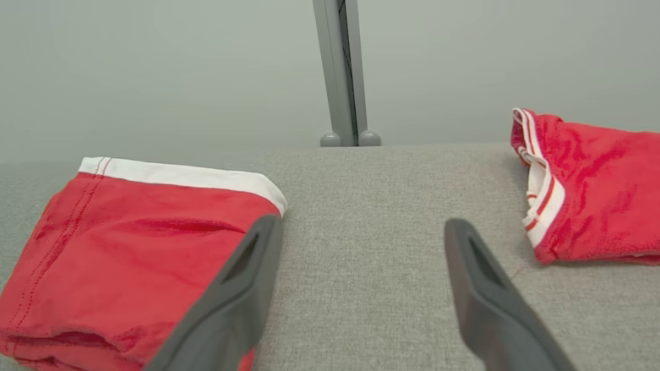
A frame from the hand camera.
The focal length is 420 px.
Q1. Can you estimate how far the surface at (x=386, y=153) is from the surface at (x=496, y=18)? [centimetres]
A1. 33.2 centimetres

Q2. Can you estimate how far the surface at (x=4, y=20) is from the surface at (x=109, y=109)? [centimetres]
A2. 21.2 centimetres

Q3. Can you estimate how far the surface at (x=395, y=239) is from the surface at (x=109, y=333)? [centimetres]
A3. 18.2 centimetres

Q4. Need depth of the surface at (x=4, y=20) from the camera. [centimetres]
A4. 76.0 centimetres

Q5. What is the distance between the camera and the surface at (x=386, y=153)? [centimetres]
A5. 43.8 centimetres

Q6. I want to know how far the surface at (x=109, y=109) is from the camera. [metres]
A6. 0.817 metres

